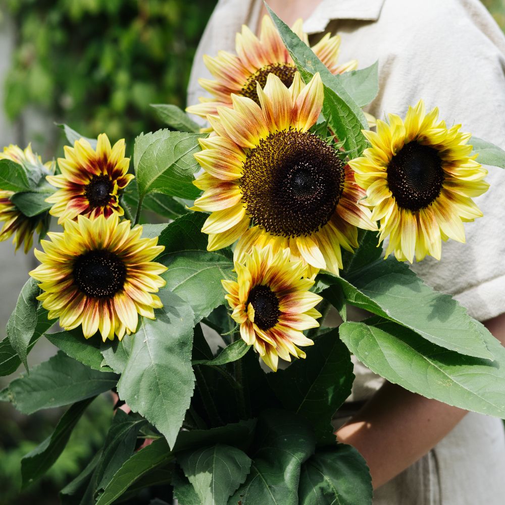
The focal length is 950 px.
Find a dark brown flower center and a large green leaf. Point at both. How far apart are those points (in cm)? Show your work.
Dark brown flower center: at (292, 183), depth ≈ 77.7 cm
Large green leaf: at (413, 306), depth ≈ 79.1 cm
Gap across the image ≈ 14.4 cm
Depth gap = 79.1 - 77.7 = 1.4 cm
Total distance = √(gap across the image² + depth gap²) = √(14.4² + 1.4²) = 14.5 cm
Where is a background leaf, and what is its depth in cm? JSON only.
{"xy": [161, 367], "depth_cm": 74.2}
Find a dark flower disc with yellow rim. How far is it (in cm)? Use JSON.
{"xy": [279, 180], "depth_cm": 77.8}
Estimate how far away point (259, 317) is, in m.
0.755
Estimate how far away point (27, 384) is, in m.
0.943
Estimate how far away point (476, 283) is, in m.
0.966
